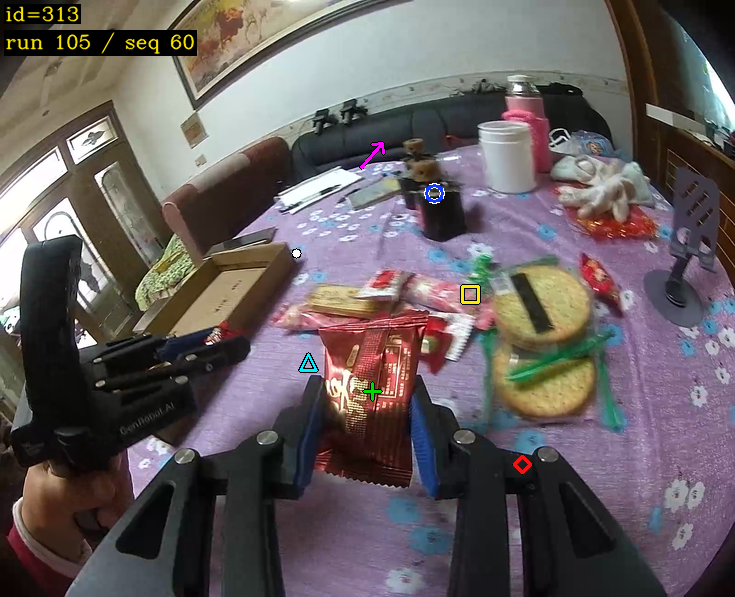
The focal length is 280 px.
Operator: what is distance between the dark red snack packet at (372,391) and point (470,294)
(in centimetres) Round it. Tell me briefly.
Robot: The estimated distance from point (470,294) to the dark red snack packet at (372,391) is 16 centimeters.
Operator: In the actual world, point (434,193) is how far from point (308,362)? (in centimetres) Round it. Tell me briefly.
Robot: The real-world distance between point (434,193) and point (308,362) is approximately 23 centimeters.
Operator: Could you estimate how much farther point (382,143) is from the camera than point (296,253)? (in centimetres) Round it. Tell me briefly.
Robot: In this image, point (382,143) is behind point (296,253) by roughly 89 centimeters.
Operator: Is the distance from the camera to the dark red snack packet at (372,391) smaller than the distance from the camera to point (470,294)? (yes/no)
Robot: Yes
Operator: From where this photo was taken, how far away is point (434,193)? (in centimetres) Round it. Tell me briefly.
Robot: From where the picture was taken, point (434,193) is about 30 centimeters away.
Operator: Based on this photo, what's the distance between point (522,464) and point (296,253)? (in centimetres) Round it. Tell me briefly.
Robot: Point (522,464) and point (296,253) are 42 centimeters apart.
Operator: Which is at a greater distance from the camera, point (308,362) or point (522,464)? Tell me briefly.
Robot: Of point (308,362) and point (522,464), the one farther from the camera is point (308,362).
